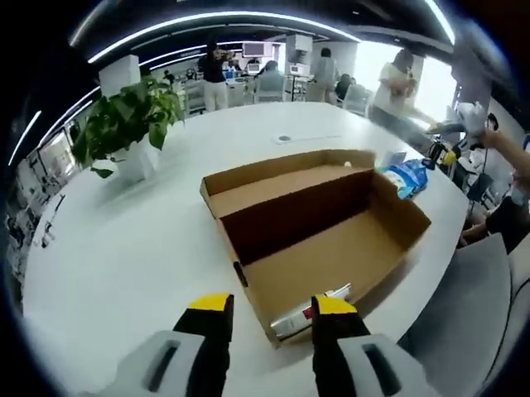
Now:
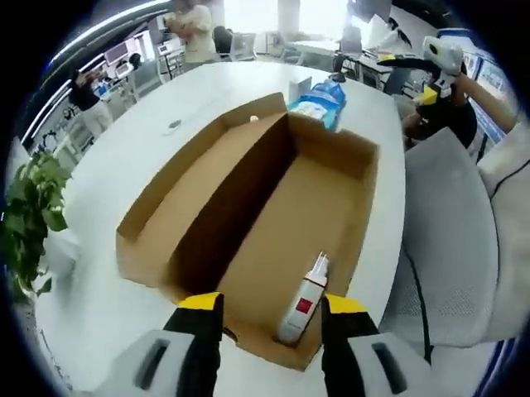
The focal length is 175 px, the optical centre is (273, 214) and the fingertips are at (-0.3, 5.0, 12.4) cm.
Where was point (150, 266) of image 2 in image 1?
[213, 215]
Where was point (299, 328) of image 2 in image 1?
[295, 328]
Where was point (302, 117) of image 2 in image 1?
[384, 178]
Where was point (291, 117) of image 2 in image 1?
[376, 175]
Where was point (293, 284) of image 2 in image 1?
[309, 296]
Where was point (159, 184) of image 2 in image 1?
[254, 170]
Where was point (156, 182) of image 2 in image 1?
[254, 167]
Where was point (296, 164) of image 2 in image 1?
[360, 216]
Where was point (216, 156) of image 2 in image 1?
[308, 175]
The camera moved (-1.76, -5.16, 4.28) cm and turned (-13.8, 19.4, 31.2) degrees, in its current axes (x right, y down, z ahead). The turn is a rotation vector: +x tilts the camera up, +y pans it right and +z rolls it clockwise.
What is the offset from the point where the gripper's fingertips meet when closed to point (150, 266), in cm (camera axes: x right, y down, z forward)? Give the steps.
Match in image 1: (213, 215)
Lens distortion: too large to triangulate
Estimated depth ≈ 14.6 cm
Right of the camera ≈ -13.1 cm
Down from the camera ≈ 5.5 cm
From the fingertips = (right, down, depth) - fingertips = (-13.1, 5.5, 14.6) - (-0.3, 5.0, 12.4) = (-12.8, 0.5, 2.2) cm
Between the fingers? no
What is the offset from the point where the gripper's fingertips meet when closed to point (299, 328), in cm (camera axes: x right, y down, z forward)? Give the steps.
Match in image 1: (295, 328)
Lens distortion: too large to triangulate
Estimated depth ≈ 16.0 cm
Right of the camera ≈ 2.8 cm
Down from the camera ≈ 12.4 cm
From the fingertips = (right, down, depth) - fingertips = (2.8, 12.4, 16.0) - (-0.3, 5.0, 12.4) = (3.1, 7.4, 3.6) cm
Between the fingers? no
